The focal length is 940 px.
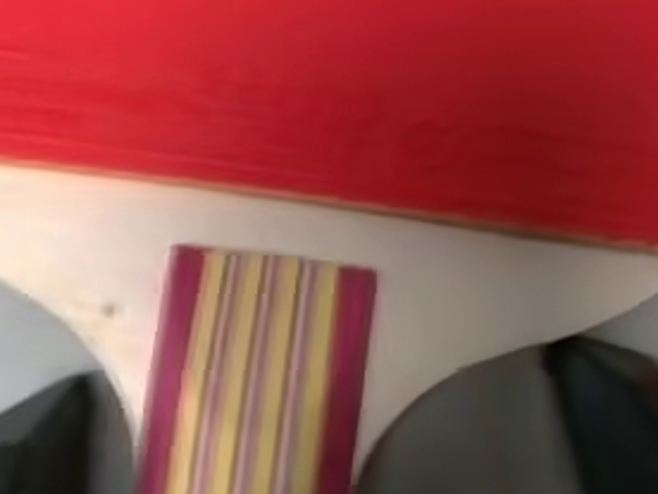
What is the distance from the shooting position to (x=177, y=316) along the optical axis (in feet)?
0.384

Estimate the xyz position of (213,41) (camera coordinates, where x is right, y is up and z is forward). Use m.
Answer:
(-0.015, 0.027, 0.127)

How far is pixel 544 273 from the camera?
0.124 metres

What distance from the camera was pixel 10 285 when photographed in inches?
4.67

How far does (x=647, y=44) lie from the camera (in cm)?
13.2

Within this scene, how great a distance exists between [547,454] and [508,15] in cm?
6.1

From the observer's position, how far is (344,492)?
0.372ft

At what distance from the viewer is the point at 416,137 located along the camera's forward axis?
0.126m

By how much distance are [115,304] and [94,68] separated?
3.1 cm

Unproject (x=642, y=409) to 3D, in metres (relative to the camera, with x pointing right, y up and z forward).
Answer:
(0.034, -0.018, 0.101)

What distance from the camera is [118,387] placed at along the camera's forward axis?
11.5 centimetres

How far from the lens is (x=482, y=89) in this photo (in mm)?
128

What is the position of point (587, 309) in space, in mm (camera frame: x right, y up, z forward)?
(34, -8, 124)

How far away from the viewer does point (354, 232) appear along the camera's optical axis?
123 mm

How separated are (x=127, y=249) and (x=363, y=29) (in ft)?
0.140

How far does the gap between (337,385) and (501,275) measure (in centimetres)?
2.6

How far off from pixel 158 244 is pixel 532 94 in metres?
0.054
